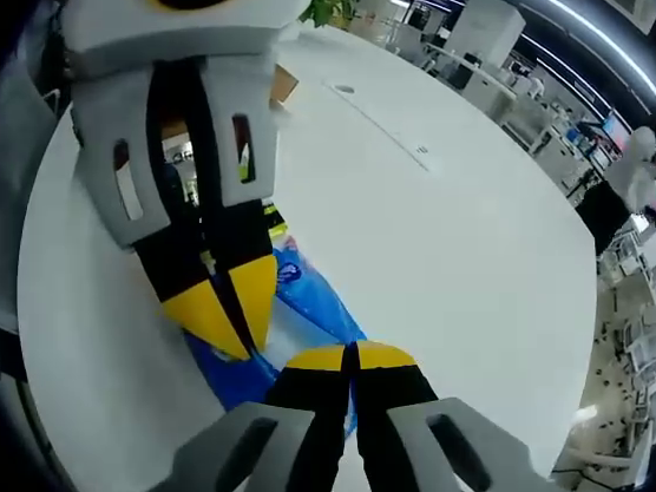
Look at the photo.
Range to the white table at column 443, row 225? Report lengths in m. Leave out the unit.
0.273
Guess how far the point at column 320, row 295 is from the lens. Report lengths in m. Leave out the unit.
0.138
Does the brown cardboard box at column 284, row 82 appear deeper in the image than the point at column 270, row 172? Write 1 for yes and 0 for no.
1
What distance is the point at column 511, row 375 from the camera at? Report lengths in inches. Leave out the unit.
7.1
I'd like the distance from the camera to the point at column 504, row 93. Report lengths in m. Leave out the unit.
1.925
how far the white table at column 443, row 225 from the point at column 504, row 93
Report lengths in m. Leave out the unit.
3.039
